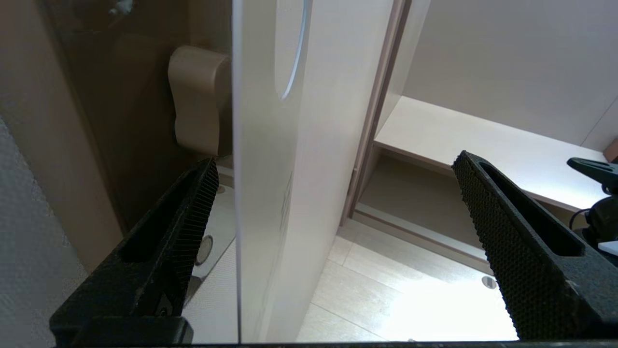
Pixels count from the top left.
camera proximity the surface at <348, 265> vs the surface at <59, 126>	surface at <59, 126>
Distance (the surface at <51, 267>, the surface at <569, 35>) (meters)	1.318
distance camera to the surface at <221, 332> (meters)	0.286
